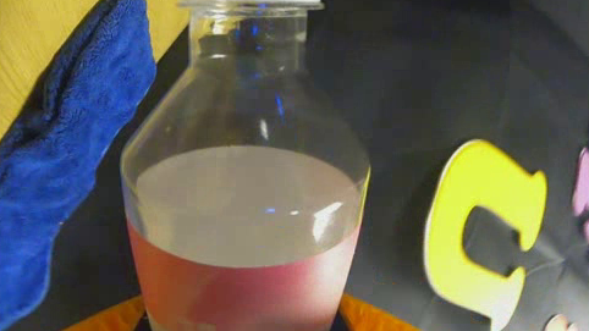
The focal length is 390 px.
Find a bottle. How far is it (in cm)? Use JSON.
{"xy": [243, 156], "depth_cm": 7.5}
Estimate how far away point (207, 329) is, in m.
0.079
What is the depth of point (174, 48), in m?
0.554
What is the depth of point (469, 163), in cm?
55.2
